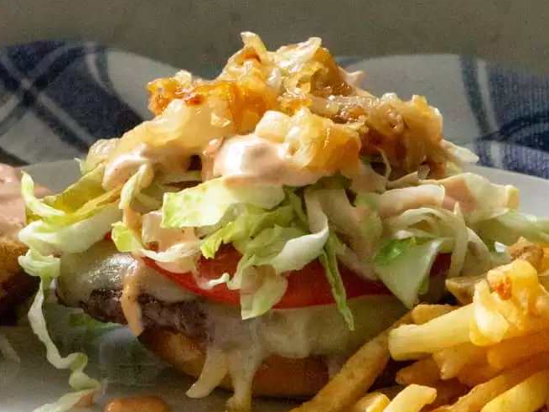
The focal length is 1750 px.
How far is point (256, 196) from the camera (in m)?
0.432
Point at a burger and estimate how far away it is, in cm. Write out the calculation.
Position in the image: (266, 225)
Edges: (27, 268), (515, 189)
Apparent size = sqrt((515 - 27)^2 + (268 - 189)^2) = 494 px
Physical size: about 12.6 cm
Depth = focal length * physical size / apparent size = 1750 * 12.6 / 494 = 44.6 cm
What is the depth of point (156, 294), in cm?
44.9
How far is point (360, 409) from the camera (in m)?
0.413
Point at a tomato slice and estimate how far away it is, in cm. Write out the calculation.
Position in the image: (296, 289)
Edges: (142, 260), (389, 291)
Apparent size = sqrt((389 - 142)^2 + (291 - 260)^2) = 249 px
Physical size: about 6.2 cm
Depth = focal length * physical size / apparent size = 1750 * 6.2 / 249 = 43.6 cm
